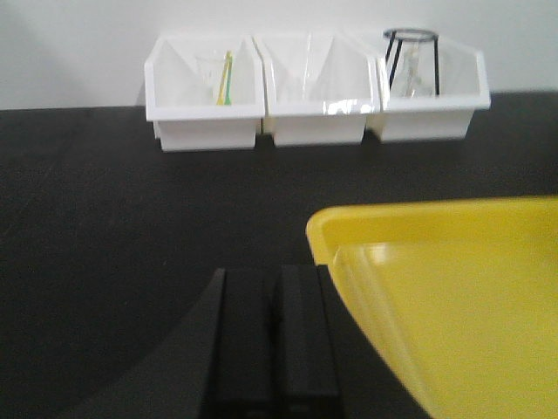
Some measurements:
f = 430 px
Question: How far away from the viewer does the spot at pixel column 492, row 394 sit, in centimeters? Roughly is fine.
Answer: About 28 cm

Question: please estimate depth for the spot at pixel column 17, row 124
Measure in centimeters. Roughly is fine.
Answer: About 70 cm

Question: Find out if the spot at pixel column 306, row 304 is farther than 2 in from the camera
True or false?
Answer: True

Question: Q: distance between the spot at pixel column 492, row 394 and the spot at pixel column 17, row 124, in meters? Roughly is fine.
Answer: About 0.73 m

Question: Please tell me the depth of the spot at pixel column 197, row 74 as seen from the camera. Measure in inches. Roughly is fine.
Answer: About 30 in

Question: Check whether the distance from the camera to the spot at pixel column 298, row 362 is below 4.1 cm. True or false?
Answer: False

